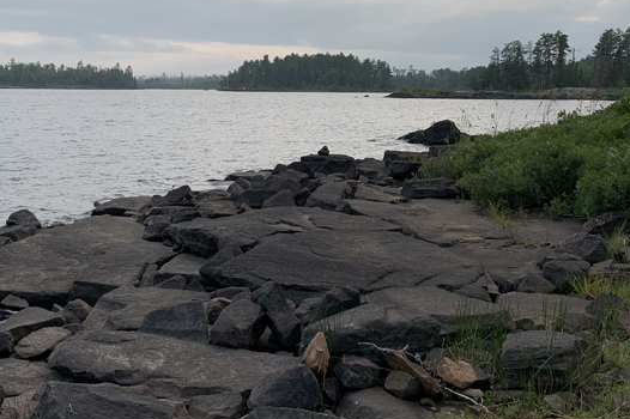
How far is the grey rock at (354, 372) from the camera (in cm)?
481.6
